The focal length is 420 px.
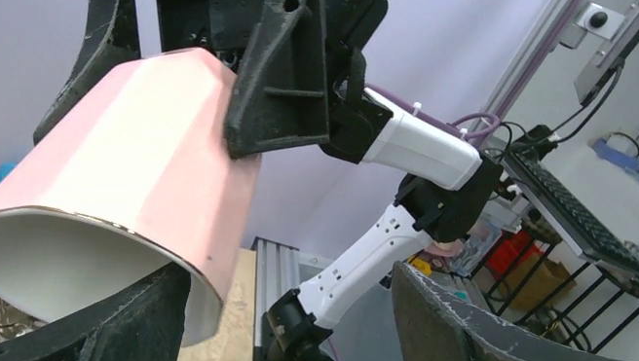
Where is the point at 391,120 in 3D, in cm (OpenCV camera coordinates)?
(6.4, -5.4, 38.3)

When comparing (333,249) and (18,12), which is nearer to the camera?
(18,12)

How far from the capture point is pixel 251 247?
0.880 m

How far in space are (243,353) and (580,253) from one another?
547mm

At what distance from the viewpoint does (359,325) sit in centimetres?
79.8

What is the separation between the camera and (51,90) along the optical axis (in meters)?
0.686

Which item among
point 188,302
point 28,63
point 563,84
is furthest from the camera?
point 563,84

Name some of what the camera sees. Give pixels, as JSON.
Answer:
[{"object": "mug", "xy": [136, 170]}]

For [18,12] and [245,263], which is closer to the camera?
[18,12]

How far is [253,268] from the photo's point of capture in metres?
0.825

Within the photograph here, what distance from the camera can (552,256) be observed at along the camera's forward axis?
263.9cm

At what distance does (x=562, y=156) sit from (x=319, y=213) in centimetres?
272.6

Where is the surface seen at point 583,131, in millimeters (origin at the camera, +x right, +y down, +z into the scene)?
(1737, -318, 2777)

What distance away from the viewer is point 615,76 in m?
0.574

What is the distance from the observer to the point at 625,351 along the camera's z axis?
2187 millimetres

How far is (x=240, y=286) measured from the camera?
76.8cm

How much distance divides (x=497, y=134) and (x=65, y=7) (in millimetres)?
740

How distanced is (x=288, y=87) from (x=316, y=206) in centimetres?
67.5
